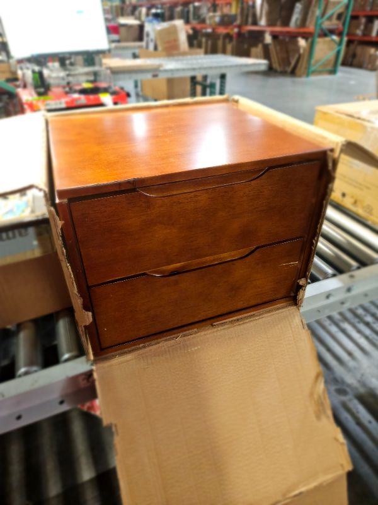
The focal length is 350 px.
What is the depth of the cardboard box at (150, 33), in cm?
395.1
